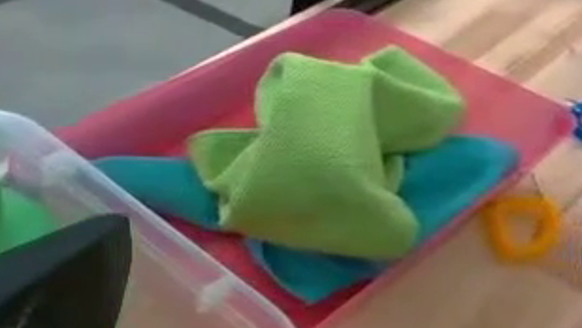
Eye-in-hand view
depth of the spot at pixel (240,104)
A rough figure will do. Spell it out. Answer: forty-five centimetres
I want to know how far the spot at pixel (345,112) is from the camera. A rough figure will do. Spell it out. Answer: thirty centimetres
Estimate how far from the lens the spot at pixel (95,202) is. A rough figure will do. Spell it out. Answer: thirty-one centimetres
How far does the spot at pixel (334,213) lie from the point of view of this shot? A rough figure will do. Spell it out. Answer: thirty centimetres
